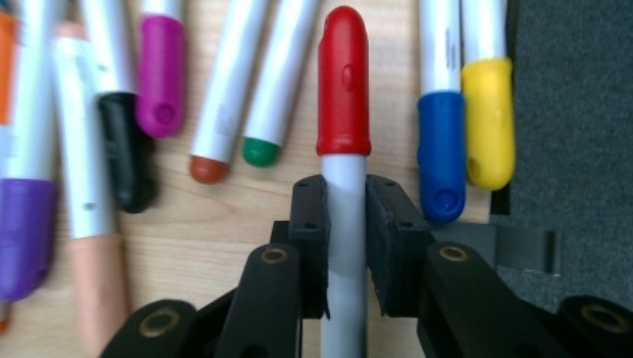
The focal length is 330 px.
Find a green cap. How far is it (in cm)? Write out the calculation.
Location: (260, 152)
Edge pixels: (244, 149), (277, 158)
Apparent size = √((277 - 244)² + (158 - 149)²) = 34 px
Actual size ≈ 1.3 cm
Distance from the camera = focal length × actual size / apparent size = 330 × 1.3 / 34 = 12.6 cm
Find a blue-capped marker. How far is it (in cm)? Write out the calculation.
Location: (441, 103)
Edge pixels: (418, 111), (463, 111)
Apparent size = 463 - 418 = 45 px
Actual size ≈ 1.5 cm
Distance from the camera = focal length × actual size / apparent size = 330 × 1.5 / 45 = 11.0 cm
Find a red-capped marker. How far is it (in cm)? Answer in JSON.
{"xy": [344, 145], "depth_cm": 9.1}
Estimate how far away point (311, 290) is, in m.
0.08
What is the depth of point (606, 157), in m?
0.72
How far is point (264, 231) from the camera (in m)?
0.13
